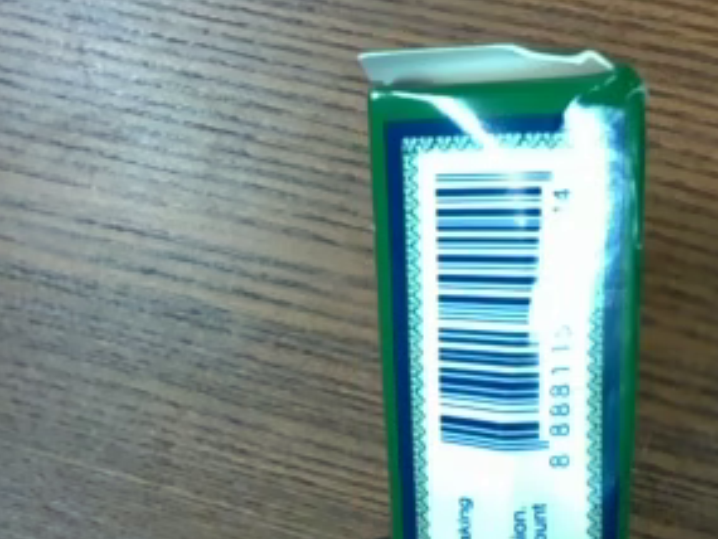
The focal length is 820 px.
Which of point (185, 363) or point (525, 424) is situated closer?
point (525, 424)

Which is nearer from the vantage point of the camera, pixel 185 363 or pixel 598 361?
pixel 598 361

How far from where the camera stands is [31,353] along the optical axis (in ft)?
0.499

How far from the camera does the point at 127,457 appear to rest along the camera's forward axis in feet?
0.483

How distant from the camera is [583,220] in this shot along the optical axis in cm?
6.3

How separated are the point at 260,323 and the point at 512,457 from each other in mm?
79

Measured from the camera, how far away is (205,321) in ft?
0.472

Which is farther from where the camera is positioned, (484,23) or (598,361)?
(484,23)

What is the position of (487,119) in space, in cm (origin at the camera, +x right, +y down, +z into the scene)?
(1.0, -1.2, 6.3)

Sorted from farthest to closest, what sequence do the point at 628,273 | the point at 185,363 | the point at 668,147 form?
the point at 185,363
the point at 668,147
the point at 628,273

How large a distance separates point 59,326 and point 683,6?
4.63 inches

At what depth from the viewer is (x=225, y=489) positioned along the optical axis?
14.2 cm

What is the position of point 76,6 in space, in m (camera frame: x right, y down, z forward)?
(-0.047, -0.045, 0.151)

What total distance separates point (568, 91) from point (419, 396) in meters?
0.028

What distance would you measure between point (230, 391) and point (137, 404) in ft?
0.054

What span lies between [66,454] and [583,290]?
0.370ft

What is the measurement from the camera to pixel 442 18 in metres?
0.135

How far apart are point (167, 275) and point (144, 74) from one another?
0.035 meters

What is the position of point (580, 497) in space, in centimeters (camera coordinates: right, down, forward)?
(1.9, 2.0, 6.8)

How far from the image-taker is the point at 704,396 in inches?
4.79

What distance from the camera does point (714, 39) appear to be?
123 mm

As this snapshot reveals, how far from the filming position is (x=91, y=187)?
0.492 feet

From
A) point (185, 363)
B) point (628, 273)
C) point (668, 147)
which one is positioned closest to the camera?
point (628, 273)
